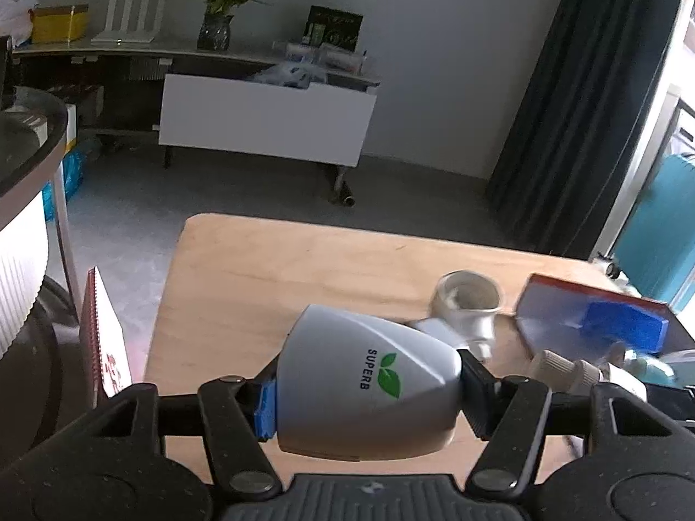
Measure the white cup-shaped adapter located at [363, 385] to the box located at [64, 23], straight line. Answer in centimetres. Leave out the unit. Answer: 151.6
Am I right that the white cup-shaped adapter located at [363, 385] is wider than 9 cm? Answer: Nope.
What's the depth to the box located at [64, 23]? Answer in centimetres. Leave out the unit. Answer: 86.7
